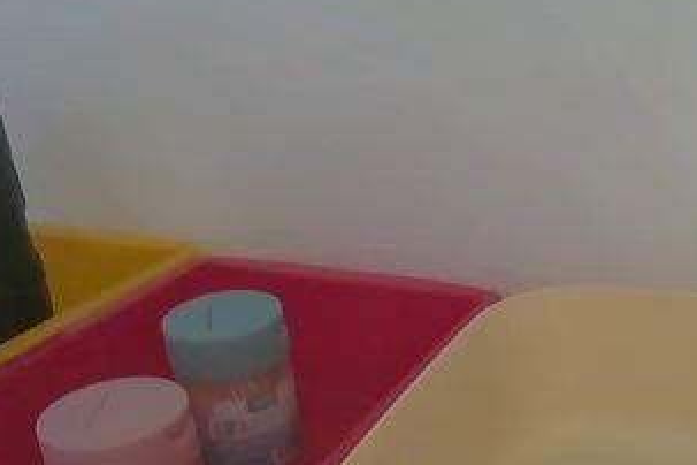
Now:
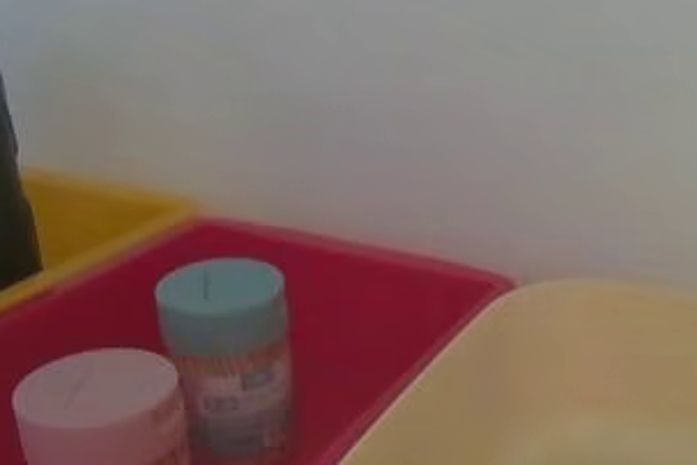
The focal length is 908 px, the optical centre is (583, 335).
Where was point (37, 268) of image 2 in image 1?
[50, 313]
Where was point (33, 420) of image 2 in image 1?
[55, 445]
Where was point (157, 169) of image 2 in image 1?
[157, 215]
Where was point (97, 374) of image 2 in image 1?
[112, 400]
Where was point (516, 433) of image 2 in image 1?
[511, 437]
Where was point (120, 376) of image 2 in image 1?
[133, 401]
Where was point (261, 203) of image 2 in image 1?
[257, 240]
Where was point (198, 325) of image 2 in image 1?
[204, 352]
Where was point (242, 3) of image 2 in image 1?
[228, 52]
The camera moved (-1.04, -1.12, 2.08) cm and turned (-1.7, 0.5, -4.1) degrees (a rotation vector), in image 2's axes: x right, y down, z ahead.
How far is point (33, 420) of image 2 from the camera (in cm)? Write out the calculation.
Match in image 1: (55, 445)
Lens distortion: too large to triangulate
Depth by eye ≈ 27.8 cm
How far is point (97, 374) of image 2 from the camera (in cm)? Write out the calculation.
Match in image 1: (112, 400)
Lens distortion: small
With the camera's turn undone = (112, 400) rotated by (1.7, -0.5, 4.1) degrees = (100, 339)
Disparity in y = 339 − 374 = -35 px
Pixels from centre = 339 − 335 = 4 px
Depth = (focal length × move down − pixels from centre × move ahead) ÷ disparity = (908 × (-1.12) − 4 × 2.08) ÷ (-35) = (-1016.96 − 8.32) ÷ (-35) = -1025.28 ÷ (-35) = 29.3 cm
